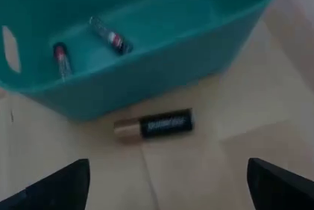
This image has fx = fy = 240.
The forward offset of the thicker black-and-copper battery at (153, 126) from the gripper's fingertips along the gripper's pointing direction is 4 cm.
